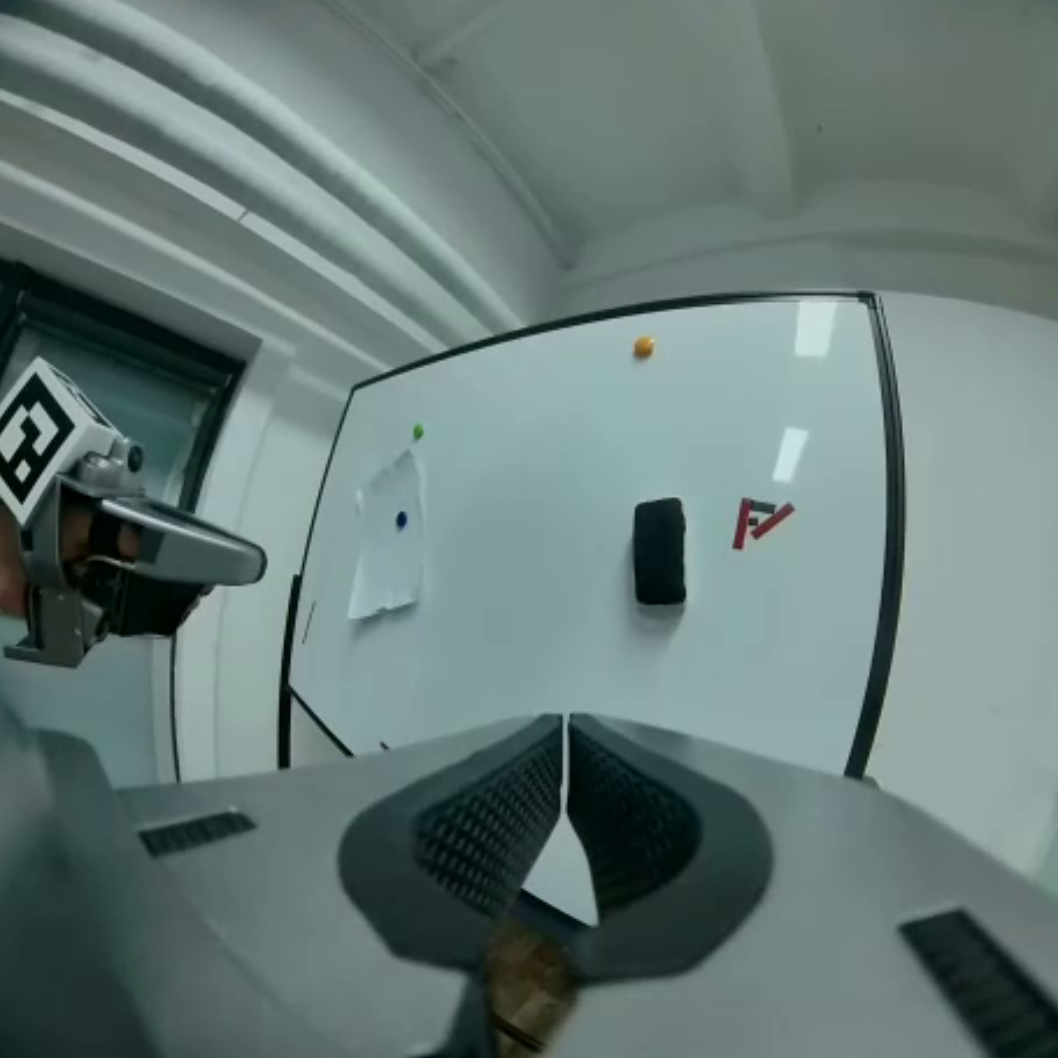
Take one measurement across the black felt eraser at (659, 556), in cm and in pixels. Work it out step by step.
True size: about 10.9 cm
Opposite edges: (659, 501), (659, 603)
Size in pixels = 603 - 501 = 102 px
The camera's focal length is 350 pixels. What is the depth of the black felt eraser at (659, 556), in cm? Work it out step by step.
Distance = focal length * true size / size in pixels = 350 * 10.9 / 102 = 37.4 cm
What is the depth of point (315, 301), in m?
0.908
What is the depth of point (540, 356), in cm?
55.4
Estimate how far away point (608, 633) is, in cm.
40.6
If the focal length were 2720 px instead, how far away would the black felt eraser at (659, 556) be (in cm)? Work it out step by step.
Distance = focal length * true size / size in pixels = 2720 * 10.9 / 102 = 290.7 cm
